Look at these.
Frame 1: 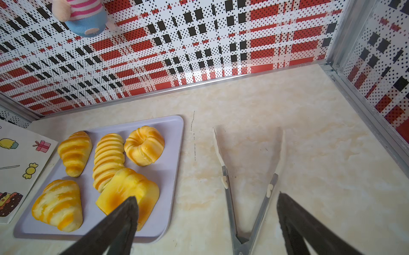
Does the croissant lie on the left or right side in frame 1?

left

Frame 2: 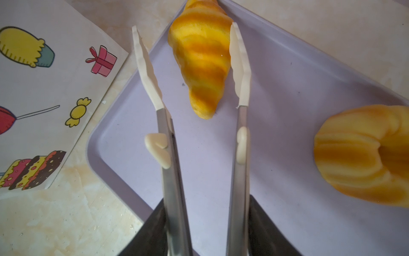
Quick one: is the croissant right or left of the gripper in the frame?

right

